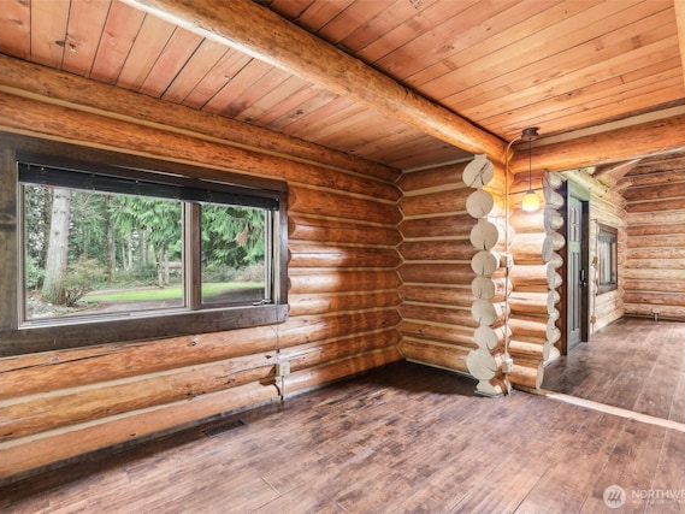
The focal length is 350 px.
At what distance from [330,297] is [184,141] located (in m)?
2.21

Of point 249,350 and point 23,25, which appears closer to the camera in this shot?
point 23,25

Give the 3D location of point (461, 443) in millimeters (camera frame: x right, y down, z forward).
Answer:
(915, 1443, 2742)

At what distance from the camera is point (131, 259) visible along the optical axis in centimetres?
282

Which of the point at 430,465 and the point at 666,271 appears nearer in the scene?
the point at 430,465

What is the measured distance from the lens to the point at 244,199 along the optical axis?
3.27 metres

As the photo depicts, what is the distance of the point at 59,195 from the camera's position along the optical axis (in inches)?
98.9

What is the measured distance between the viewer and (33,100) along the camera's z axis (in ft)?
7.28

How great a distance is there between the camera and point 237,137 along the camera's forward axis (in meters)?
3.20

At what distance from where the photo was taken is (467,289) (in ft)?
13.9

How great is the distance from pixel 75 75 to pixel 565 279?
6.26 metres

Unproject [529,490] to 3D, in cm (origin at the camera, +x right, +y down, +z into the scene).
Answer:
(115, 144, 221)

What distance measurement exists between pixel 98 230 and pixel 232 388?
69.6 inches

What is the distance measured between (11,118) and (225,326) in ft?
6.88

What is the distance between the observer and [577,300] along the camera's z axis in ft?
19.7

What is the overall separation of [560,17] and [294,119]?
2.04 metres

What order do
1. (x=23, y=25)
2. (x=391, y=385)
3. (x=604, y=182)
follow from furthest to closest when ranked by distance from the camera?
(x=604, y=182)
(x=391, y=385)
(x=23, y=25)

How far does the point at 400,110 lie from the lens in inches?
104

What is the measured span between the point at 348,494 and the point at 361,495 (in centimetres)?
8

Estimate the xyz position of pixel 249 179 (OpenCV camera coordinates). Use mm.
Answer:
(-882, -729, 3265)

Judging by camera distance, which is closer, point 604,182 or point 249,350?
point 249,350

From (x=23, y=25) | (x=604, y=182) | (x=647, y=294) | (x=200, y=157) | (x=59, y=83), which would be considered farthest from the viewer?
(x=647, y=294)

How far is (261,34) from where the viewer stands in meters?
1.85
